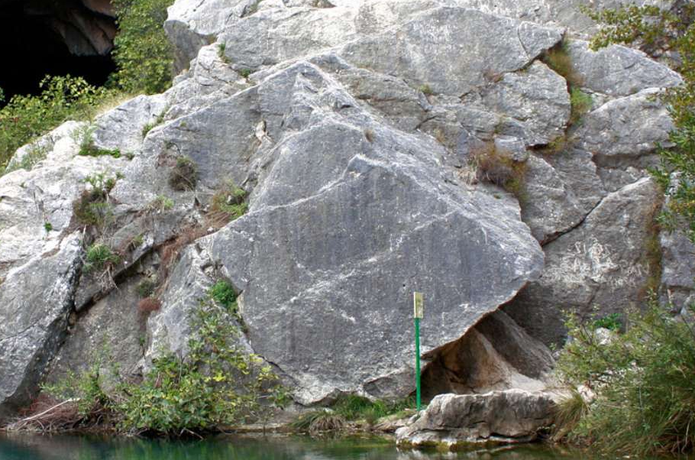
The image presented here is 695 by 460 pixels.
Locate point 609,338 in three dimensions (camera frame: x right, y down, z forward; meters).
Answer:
(3.80, 1.58, 17.61)

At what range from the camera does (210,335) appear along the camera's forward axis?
1928 cm

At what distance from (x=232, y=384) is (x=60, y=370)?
372 centimetres

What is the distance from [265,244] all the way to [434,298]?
300cm

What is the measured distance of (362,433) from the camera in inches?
719

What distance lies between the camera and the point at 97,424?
65.7ft

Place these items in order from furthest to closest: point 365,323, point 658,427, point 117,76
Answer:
1. point 117,76
2. point 365,323
3. point 658,427

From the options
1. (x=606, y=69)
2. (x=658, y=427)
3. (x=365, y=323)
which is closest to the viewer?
(x=658, y=427)

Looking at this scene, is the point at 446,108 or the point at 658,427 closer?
the point at 658,427

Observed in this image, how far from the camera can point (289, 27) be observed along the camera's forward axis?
2363cm

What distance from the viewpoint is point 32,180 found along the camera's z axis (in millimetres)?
22405

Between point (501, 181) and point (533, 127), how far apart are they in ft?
4.48

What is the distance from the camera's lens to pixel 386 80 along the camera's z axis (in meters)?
22.3

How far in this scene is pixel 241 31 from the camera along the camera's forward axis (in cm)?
2363

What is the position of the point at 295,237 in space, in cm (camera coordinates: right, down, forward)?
(-90, 12, 1977)

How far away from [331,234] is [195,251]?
2.49 m

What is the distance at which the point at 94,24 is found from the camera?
47.7 m

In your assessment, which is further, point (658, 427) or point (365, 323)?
point (365, 323)

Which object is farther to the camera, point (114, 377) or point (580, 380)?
point (114, 377)

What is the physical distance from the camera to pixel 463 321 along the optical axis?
62.8ft

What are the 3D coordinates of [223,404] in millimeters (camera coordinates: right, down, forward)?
(-2029, 2838, 18839)

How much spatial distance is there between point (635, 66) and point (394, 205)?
21.2 feet

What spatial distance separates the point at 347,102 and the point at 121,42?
13543 millimetres
